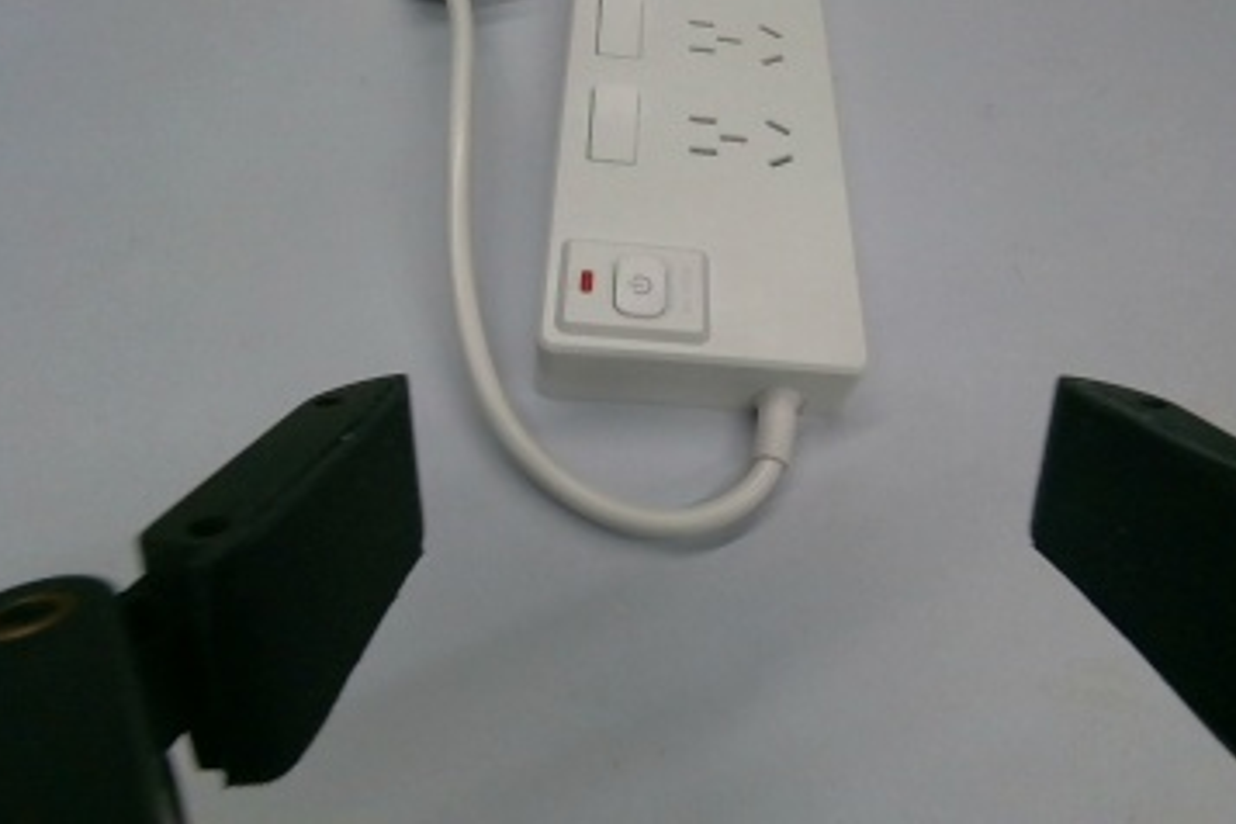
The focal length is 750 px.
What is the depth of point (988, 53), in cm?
30.0
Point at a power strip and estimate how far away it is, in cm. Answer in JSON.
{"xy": [701, 313], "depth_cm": 19.2}
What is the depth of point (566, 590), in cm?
18.2
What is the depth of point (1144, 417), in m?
0.085
